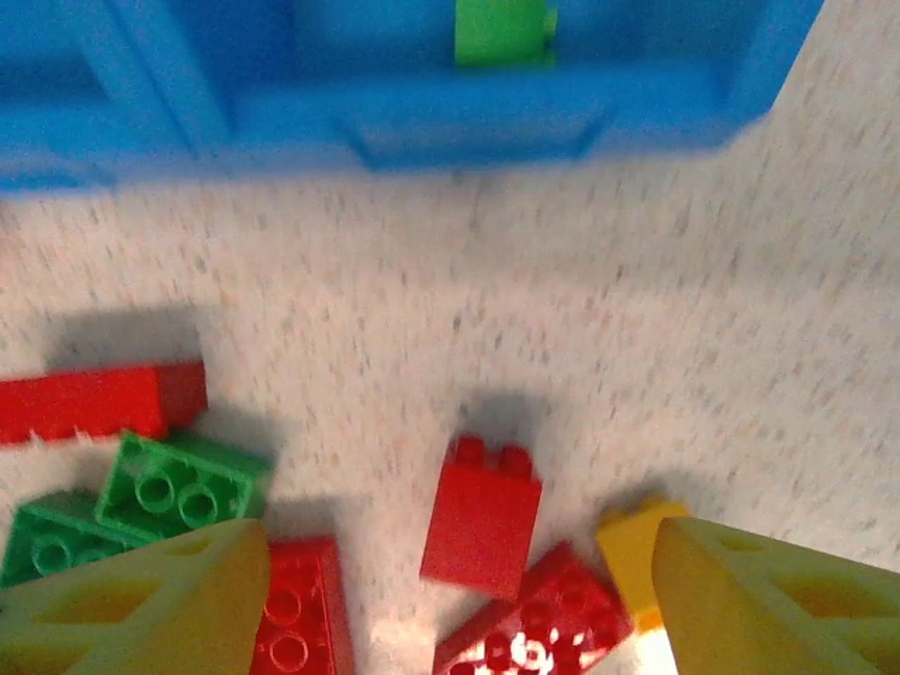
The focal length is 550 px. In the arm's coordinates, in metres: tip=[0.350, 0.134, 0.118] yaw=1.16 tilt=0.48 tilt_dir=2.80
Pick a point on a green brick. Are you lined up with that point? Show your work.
Green brick: at (173, 485)
Spot straight below the gripper: (468, 459)
Offset right in the image ≈ -0.099 m
Offset up in the image ≈ -0.010 m
Image right, in the arm's axes = (cos(yaw), sin(yaw)) = (cos(1.16), sin(1.16)) = (0.399, 0.917)
Image up, in the arm's axes = (-sin(yaw), cos(yaw)) = (-0.917, 0.399)
Move = offset right × image right + offset up × image up = -0.099 × (0.399, 0.917) + (-0.010) × (-0.917, 0.399) = (-0.030, -0.095) m
Goal = tip + move = (0.350, 0.134) + (-0.030, -0.095) = (0.320, 0.039) m
Distance to move = √((-0.030)² + (-0.095)²) = 0.100 m
Lined up (within 0.02 m)? 0.100 ≥ 0.02, so no
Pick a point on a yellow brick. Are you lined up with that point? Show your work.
Yellow brick: at (626, 537)
Spot straight below the gripper: (468, 459)
Offset right in the image ≈ 0.052 m
Offset up in the image ≈ -0.029 m
Image right, in the arm's axes = (cos(yaw), sin(yaw)) = (cos(1.16), sin(1.16)) = (0.399, 0.917)
Image up, in the arm's axes = (-sin(yaw), cos(yaw)) = (-0.917, 0.399)
Move = offset right × image right + offset up × image up = 0.052 × (0.399, 0.917) + (-0.029) × (-0.917, 0.399) = (0.047, 0.036) m
Goal = tip + move = (0.350, 0.134) + (0.047, 0.036) = (0.397, 0.170) m
Distance to move = √(0.047² + 0.036²) = 0.059 m
Lined up (within 0.02 m)? 0.059 ≥ 0.02, so no
